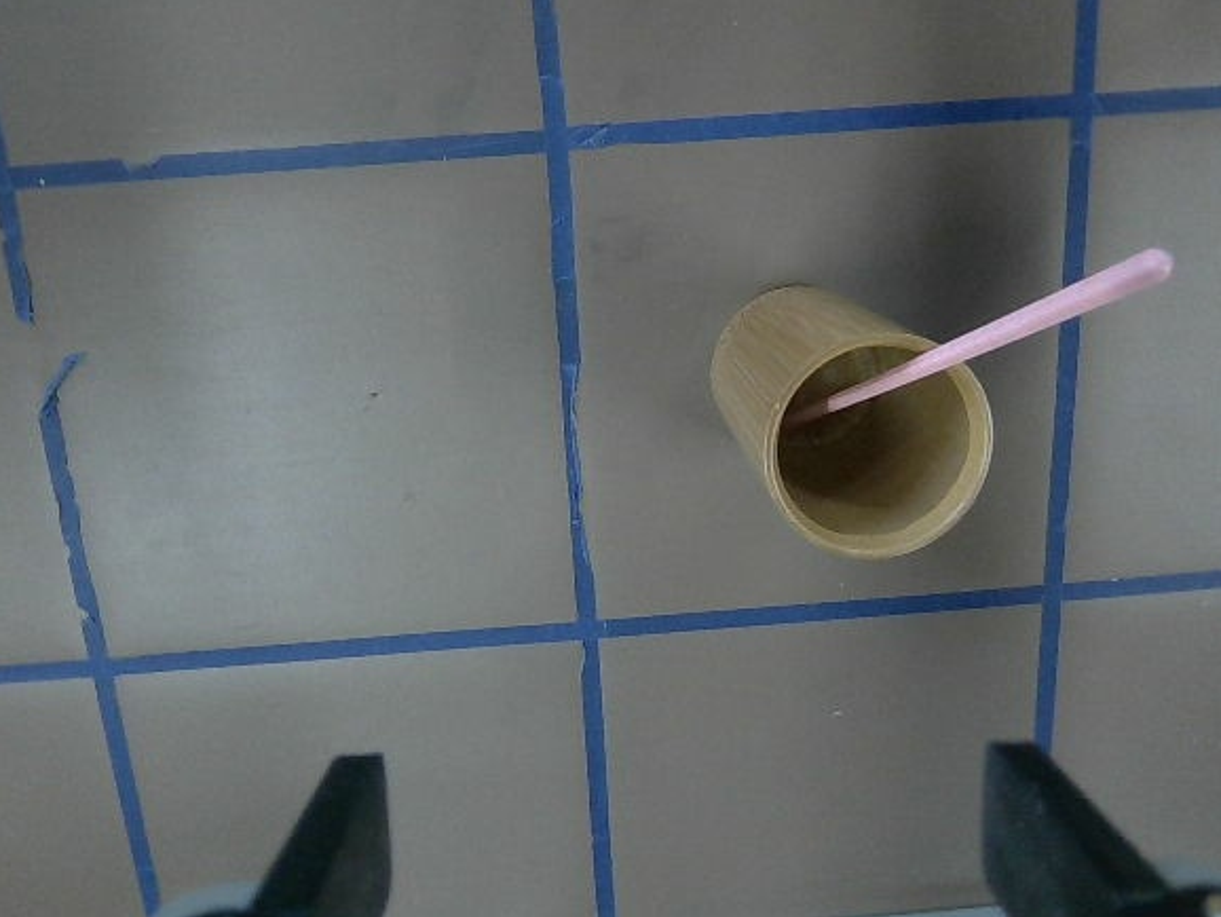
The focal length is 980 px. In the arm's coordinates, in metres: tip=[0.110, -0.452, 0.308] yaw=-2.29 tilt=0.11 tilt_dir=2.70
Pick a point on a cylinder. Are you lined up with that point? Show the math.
Cylinder: at (856, 436)
Spot straight below the gripper: (613, 407)
Error right in the picture ≈ 0.110 m
Error up in the picture ≈ -0.010 m
Picture right, in the arm's axes = (cos(yaw), sin(yaw)) = (cos(-2.29), sin(-2.29)) = (-0.659, -0.752)
Picture up, in the arm's axes = (-sin(yaw), cos(yaw)) = (0.752, -0.659)
Move = error right × picture right + error up × picture up = 0.110 × (-0.659, -0.752) + (-0.010) × (0.752, -0.659) = (-0.080, -0.076) m
Target = tip + move = (0.110, -0.452) + (-0.080, -0.076) = (0.030, -0.528) m
Distance to move = √((-0.080)² + (-0.076)²) = 0.110 m
Lined up (within 0.02 m)? 0.110 ≥ 0.02, so no
